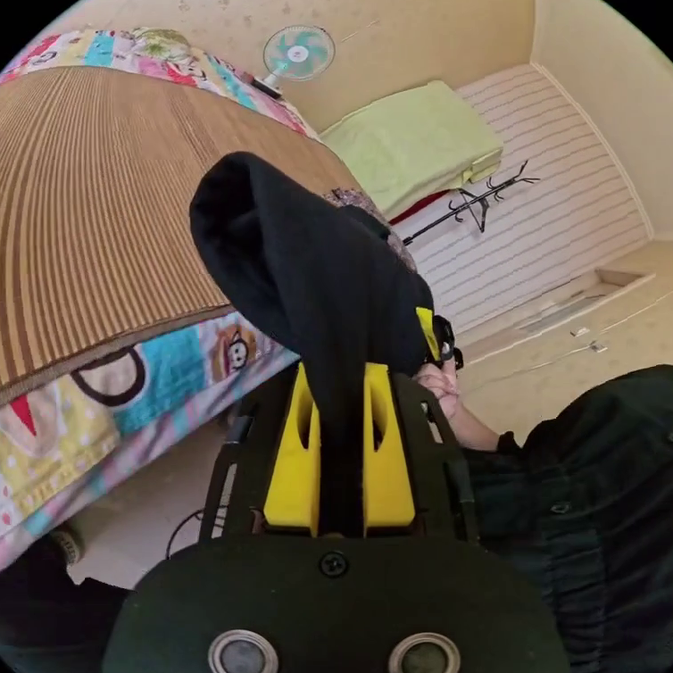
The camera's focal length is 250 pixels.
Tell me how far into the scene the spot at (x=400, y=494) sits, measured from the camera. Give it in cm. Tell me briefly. From the lens, the spot at (x=400, y=494) is about 6.1 cm away.
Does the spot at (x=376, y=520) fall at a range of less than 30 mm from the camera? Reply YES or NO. NO.
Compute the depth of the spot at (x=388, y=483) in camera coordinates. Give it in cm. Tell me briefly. The distance from the camera to the spot at (x=388, y=483) is 6.4 cm.
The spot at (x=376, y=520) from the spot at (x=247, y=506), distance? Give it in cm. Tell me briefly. As the crow flies, the spot at (x=376, y=520) to the spot at (x=247, y=506) is 3.6 cm.
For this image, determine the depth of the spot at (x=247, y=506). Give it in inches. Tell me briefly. The camera is separated from the spot at (x=247, y=506) by 2.3 in.
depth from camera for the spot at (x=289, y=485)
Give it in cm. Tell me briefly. The distance between the lens and the spot at (x=289, y=485) is 6.4 cm.
